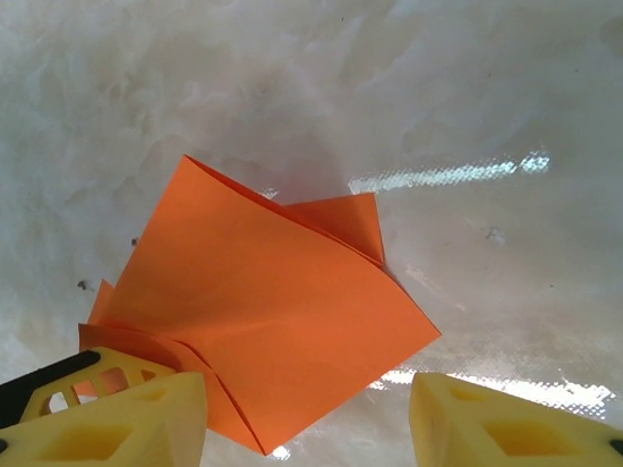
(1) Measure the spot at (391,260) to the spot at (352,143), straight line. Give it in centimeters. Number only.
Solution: 4.0
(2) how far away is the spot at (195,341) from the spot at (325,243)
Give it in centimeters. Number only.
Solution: 7.0
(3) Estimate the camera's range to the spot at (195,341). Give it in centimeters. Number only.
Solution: 17.8
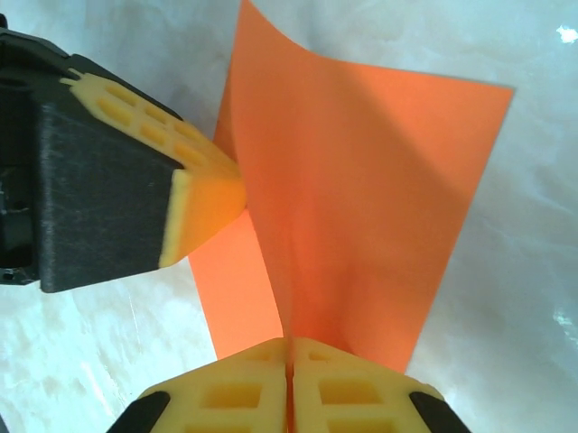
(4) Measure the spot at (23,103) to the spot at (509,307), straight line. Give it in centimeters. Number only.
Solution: 13.8
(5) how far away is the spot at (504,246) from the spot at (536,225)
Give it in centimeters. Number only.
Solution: 1.0
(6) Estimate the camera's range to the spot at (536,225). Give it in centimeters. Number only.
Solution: 9.7
